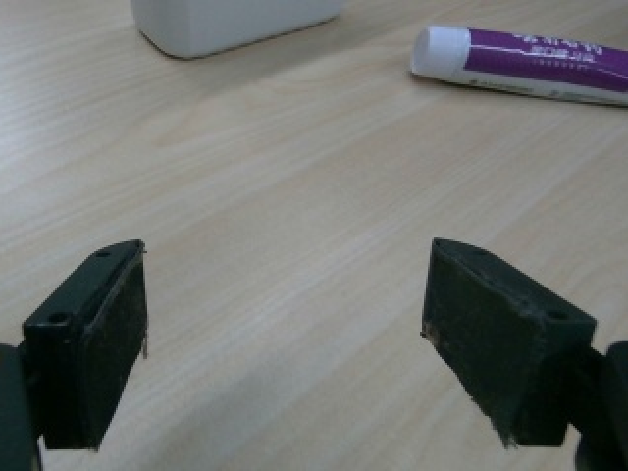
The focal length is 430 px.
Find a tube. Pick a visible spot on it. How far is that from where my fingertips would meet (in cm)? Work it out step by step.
Where the fingertips would meet: pixel (289, 263), depth ≈ 11.4 cm
Tube: pixel (558, 63), depth ≈ 24.4 cm
Ahead = object depth - fingertip depth = 24.4 - 11.4 = 13.0 cm
Right of the fingertips ≈ 16.7 cm
Down from the fingertips ≈ -10.7 cm
Distance = √(ahead² + right² + down²) = √(13.0² + 16.7² + (-10.7)²) = 23.7 cm
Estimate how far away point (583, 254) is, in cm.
19.0
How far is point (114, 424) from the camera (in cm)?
13.1
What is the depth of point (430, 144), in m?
0.230
